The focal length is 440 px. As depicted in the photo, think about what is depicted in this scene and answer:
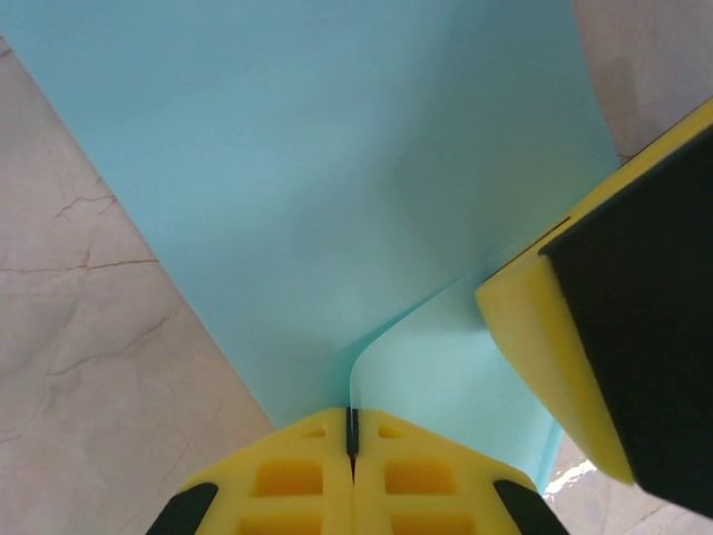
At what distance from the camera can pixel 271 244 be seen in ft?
0.283

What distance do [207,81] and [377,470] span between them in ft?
0.239

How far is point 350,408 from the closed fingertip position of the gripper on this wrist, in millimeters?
7

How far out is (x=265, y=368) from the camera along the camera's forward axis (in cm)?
9.0

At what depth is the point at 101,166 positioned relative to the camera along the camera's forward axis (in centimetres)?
7.8

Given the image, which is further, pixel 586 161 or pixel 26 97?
pixel 586 161

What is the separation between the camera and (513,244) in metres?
0.096

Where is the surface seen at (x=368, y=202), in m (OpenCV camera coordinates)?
(0.004, -0.013, 0.089)

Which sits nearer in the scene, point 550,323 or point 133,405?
point 550,323

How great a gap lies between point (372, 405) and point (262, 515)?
0.042m

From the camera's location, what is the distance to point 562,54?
9.2 centimetres

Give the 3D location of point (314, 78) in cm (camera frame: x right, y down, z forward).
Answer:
(-0.7, -3.6, 8.3)

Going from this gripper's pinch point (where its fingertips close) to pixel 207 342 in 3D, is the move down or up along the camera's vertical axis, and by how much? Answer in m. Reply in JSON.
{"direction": "up", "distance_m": 0.021}

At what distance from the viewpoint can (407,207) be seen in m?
0.090

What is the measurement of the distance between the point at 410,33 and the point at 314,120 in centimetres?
2.6

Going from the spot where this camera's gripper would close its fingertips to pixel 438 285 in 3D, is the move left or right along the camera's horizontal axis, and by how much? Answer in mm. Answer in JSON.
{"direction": "right", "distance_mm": 18}

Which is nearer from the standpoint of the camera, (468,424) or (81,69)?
(81,69)

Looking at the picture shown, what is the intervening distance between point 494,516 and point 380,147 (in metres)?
0.066

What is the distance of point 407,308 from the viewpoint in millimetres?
94

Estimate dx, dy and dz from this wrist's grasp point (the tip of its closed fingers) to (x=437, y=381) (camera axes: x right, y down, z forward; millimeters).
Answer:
(19, -10, 4)

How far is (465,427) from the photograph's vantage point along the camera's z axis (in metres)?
0.100

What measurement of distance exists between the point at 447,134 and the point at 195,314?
62mm

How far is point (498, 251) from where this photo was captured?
9.6 centimetres

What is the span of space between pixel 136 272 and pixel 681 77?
125mm

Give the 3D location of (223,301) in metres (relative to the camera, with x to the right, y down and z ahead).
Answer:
(-0.025, 0.006, 0.086)
